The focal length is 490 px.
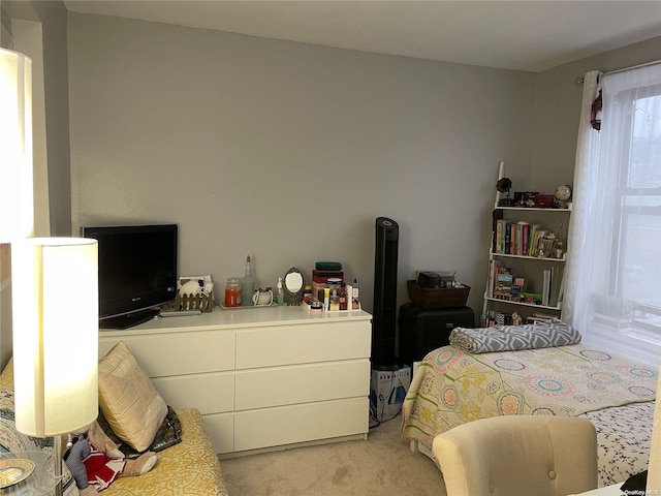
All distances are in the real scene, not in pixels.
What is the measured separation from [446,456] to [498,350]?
1.77 m

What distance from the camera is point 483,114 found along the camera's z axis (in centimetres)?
394

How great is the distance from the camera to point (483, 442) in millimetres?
1322

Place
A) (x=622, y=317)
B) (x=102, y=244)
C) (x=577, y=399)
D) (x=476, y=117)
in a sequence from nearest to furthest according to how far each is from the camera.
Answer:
1. (x=577, y=399)
2. (x=102, y=244)
3. (x=622, y=317)
4. (x=476, y=117)

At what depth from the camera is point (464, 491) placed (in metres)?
1.25

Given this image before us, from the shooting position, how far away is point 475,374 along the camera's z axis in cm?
265

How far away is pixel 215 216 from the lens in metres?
3.28

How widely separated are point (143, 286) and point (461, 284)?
7.52 ft

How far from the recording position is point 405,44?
11.2ft

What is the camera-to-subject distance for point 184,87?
316cm

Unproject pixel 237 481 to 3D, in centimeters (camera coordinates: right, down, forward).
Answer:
(-51, 127, 269)

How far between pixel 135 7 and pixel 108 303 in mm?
1704

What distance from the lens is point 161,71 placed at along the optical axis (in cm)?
311

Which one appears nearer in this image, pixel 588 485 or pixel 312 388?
pixel 588 485

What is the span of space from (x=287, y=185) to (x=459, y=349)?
1.57 meters

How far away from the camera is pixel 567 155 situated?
377 centimetres

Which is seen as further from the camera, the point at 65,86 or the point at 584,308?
the point at 584,308

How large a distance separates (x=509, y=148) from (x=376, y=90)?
1.25m

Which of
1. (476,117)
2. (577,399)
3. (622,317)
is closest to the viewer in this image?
(577,399)

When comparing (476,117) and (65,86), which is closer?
(65,86)

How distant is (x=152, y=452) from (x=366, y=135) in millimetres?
2489

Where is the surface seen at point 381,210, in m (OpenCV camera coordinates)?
(0.38, -0.28, 3.70)

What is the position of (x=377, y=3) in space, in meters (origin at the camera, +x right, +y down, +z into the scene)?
(0.26, -1.34, 2.71)
